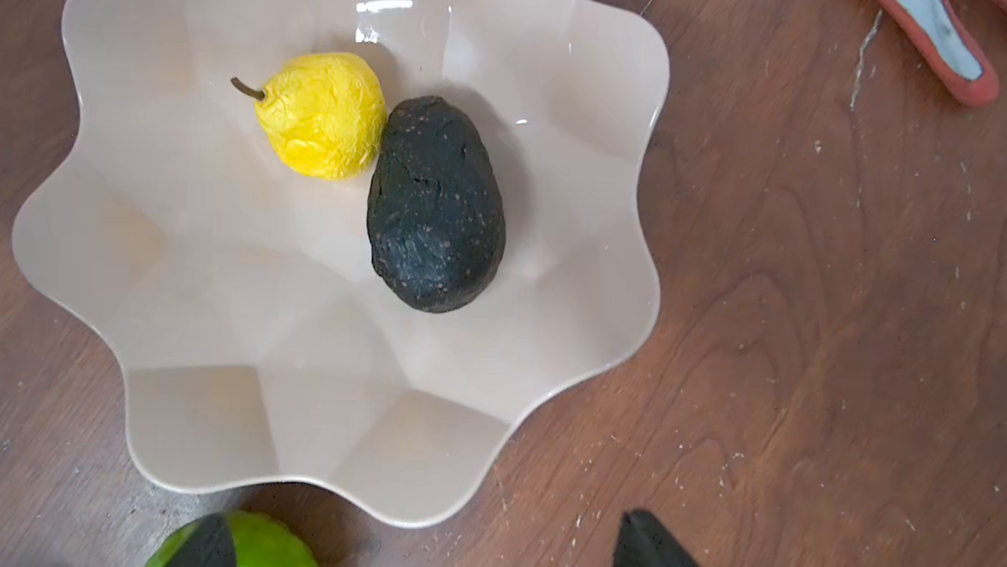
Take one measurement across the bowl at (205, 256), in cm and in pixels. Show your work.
Physical size: about 23.5 cm
Opposite edges: (59, 165), (636, 205)
Apparent size = sqrt((636 - 59)^2 + (205 - 165)^2) = 578 px
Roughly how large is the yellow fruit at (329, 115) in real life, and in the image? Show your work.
Physical size: about 5.2 cm
Opposite edges: (268, 136), (383, 97)
Apparent size = sqrt((383 - 268)^2 + (136 - 97)^2) = 121 px
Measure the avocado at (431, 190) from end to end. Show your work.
Physical size: about 8.7 cm
Opposite edges: (421, 97), (445, 310)
Apparent size = sqrt((445 - 421)^2 + (310 - 97)^2) = 214 px
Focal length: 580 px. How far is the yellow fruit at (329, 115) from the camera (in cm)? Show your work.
Depth = focal length * physical size / apparent size = 580 * 5.2 / 121 = 24.9 cm
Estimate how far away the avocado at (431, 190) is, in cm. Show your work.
Depth = focal length * physical size / apparent size = 580 * 8.7 / 214 = 23.6 cm
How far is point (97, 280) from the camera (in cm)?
23.4
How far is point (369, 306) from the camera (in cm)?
27.0
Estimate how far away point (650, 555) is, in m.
0.085
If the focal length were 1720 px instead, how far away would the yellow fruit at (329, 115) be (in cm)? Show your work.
Depth = focal length * physical size / apparent size = 1720 * 5.2 / 121 = 73.9 cm
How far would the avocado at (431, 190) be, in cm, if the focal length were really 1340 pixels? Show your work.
Depth = focal length * physical size / apparent size = 1340 * 8.7 / 214 = 54.5 cm
